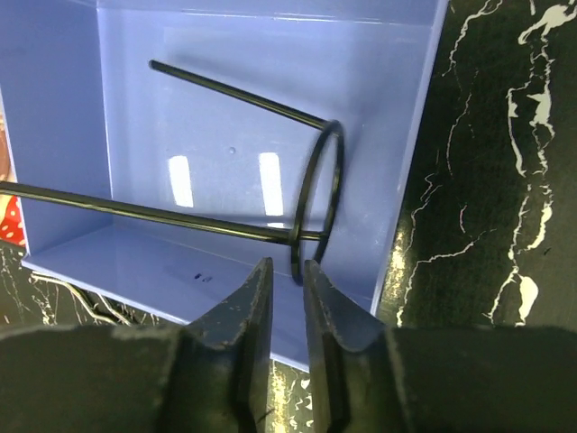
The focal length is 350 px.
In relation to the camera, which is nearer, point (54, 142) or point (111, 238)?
point (54, 142)

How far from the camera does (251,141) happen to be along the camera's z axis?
0.223 m

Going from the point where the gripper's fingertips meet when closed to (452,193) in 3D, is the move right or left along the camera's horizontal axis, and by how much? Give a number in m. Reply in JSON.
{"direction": "right", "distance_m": 0.090}

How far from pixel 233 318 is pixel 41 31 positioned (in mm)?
223

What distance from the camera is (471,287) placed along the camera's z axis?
8.08 inches

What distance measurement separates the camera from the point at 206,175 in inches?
9.56

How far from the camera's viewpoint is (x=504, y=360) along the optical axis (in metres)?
0.032

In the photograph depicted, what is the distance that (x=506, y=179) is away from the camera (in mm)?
183

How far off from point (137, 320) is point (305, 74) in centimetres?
25.8

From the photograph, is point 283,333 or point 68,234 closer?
point 283,333

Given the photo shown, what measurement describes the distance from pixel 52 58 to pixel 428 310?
279 millimetres

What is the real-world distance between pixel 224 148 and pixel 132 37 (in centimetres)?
9.6

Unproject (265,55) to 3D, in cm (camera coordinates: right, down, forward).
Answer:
(-1.5, -9.5, 20.4)

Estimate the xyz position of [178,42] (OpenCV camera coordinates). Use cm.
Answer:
(-7.1, -11.2, 22.1)

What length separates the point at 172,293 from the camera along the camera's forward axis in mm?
209

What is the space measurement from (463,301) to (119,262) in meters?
0.220

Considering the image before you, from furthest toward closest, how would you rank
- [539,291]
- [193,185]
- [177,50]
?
[193,185] > [177,50] > [539,291]

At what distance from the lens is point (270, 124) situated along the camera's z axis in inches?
8.49

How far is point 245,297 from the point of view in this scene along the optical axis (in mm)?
101

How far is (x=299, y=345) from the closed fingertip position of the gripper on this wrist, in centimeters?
5.5

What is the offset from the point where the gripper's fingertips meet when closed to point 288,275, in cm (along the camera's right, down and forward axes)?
(0.0, 1.8, 9.3)

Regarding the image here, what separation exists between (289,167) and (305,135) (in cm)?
2.2

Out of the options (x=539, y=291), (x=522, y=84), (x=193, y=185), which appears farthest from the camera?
(x=193, y=185)

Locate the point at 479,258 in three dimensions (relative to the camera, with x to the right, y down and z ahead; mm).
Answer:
(106, 22, 199)

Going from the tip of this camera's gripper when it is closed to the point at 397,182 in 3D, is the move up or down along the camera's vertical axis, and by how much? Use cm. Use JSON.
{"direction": "up", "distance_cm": 4.1}

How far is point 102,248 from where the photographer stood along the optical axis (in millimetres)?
251

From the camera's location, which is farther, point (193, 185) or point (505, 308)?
point (193, 185)
